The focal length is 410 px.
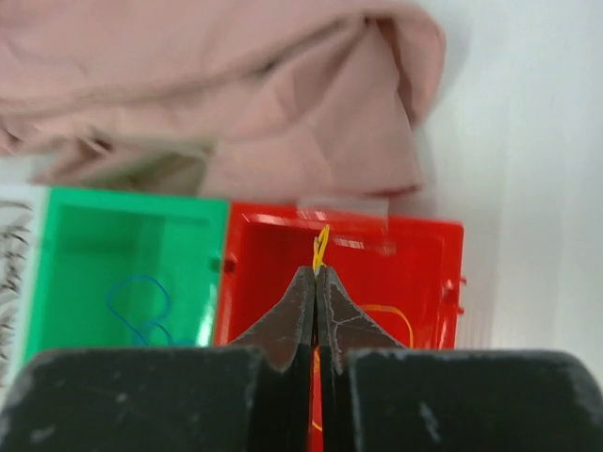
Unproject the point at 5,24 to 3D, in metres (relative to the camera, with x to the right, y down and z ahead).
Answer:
(-0.224, -0.153, 0.318)

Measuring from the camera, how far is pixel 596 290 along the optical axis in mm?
235

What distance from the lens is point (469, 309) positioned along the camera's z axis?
254 millimetres

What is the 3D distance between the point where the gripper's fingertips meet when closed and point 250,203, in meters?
0.079

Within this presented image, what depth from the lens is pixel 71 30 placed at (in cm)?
28.4

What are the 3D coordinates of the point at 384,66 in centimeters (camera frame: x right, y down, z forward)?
(5.0, -9.5, 24.0)

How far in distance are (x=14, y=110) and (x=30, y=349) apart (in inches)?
6.46

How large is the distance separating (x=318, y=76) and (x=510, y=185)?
0.139 meters

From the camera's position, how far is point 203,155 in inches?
11.05

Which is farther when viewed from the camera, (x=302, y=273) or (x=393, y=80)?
(x=393, y=80)

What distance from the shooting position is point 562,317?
239 mm

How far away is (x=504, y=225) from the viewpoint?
25.3 centimetres

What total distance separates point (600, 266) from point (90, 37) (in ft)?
1.177

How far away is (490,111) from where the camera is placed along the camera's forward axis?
261mm

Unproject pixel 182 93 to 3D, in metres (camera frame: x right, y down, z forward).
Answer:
(-0.075, -0.084, 0.262)

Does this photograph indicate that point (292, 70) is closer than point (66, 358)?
No

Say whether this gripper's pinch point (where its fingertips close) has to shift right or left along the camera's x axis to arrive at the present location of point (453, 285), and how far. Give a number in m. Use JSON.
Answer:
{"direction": "right", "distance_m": 0.066}

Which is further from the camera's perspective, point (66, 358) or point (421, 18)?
point (421, 18)

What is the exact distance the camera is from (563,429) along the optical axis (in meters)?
0.029

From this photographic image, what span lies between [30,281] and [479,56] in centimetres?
31.8

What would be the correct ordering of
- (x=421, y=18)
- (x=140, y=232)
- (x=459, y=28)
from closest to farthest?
(x=421, y=18), (x=459, y=28), (x=140, y=232)

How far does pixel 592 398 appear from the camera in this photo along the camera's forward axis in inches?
1.19

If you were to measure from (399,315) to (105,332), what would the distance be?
20.7 centimetres

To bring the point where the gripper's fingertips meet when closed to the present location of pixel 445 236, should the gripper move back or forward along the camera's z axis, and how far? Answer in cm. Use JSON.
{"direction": "forward", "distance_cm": 3.9}

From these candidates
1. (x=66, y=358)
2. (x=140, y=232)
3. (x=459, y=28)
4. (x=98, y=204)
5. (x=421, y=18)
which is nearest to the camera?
(x=66, y=358)

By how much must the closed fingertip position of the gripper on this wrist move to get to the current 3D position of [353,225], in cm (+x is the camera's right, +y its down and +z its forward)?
(2.1, -1.7, 5.2)

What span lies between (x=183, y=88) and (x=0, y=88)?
0.128 meters
